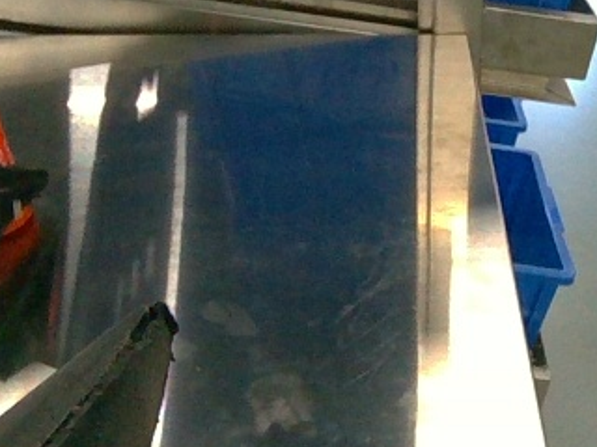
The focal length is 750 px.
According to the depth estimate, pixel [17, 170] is 44.8 centimeters from the camera.
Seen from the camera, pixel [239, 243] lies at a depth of 46.7 centimeters.
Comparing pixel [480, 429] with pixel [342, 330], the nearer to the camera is pixel [480, 429].
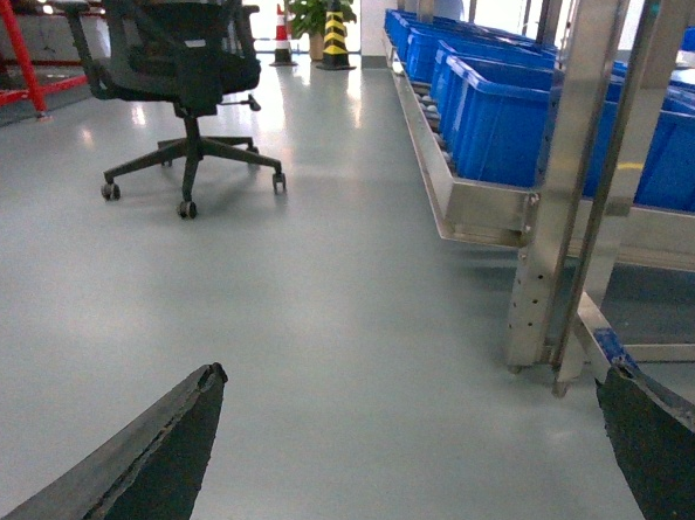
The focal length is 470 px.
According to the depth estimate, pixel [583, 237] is 75.9 centimeters from the camera.
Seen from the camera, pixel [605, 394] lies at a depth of 9.6 centimeters.
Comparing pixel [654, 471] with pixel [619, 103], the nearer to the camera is pixel [654, 471].
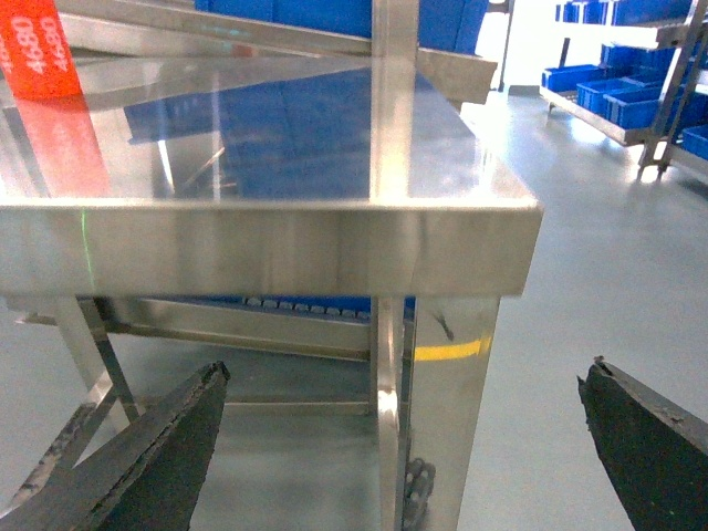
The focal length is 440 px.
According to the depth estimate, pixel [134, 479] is 7.0 centimeters from the camera.
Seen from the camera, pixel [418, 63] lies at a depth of 67.6 centimeters.
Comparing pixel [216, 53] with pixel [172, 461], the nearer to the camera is pixel [172, 461].
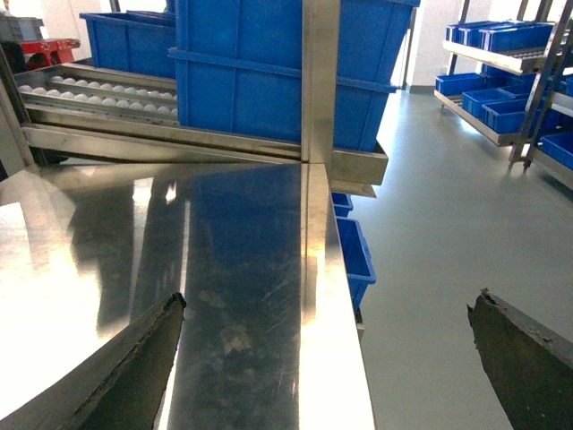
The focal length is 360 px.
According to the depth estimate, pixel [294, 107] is 78.4 centimeters from the camera.
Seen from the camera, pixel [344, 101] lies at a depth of 77.3 centimeters.
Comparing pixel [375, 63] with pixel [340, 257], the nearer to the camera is pixel [340, 257].
